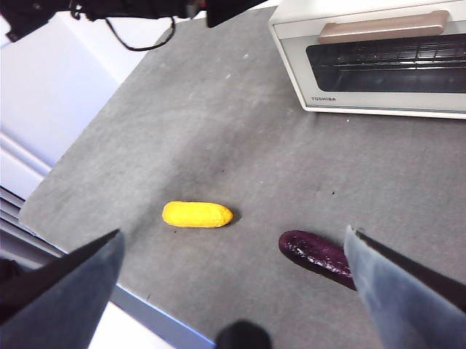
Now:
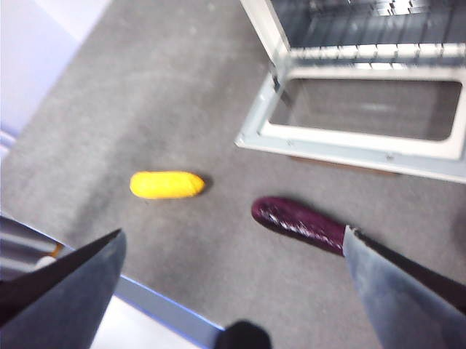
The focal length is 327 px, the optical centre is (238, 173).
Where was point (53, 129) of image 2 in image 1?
[91, 158]
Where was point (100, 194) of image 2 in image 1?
[131, 221]
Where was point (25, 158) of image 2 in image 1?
[61, 183]
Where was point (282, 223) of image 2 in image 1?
[309, 258]
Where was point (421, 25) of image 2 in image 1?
[443, 80]
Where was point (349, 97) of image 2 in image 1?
[375, 143]
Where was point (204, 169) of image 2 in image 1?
[233, 202]
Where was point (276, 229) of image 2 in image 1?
[302, 264]
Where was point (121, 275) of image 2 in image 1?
[144, 301]
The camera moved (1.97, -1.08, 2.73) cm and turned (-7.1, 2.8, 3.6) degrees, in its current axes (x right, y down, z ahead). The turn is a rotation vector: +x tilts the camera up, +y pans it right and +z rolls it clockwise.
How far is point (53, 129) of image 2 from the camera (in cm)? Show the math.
Match in image 1: (91, 158)
Lens distortion: small
With the camera's turn undone = (91, 158) rotated by (7.1, -2.8, -3.6) degrees = (67, 126)
Parallax in x = 67 − 53 = 14 px
Pixels from centre = 67 − 238 = -171 px
Depth = (focal length × move right − pixels from centre × move ahead) ÷ parallax = (327 × 1.97 − (-171) × 2.73) ÷ 14 = (644.19 − (-466.83)) ÷ 14 = 1111.02 ÷ 14 = 79.4 cm
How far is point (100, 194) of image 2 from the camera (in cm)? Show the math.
Match in image 1: (131, 221)
Lens distortion: small
With the camera's turn undone = (131, 221) rotated by (7.1, -2.8, -3.6) degrees = (116, 188)
Parallax in x = 116 − 100 = 16 px
Pixels from centre = 116 − 238 = -122 px
Depth = (focal length × move right − pixels from centre × move ahead) ÷ parallax = (327 × 1.97 − (-122) × 2.73) ÷ 16 = (644.19 − (-333.06)) ÷ 16 = 977.25 ÷ 16 = 61.1 cm
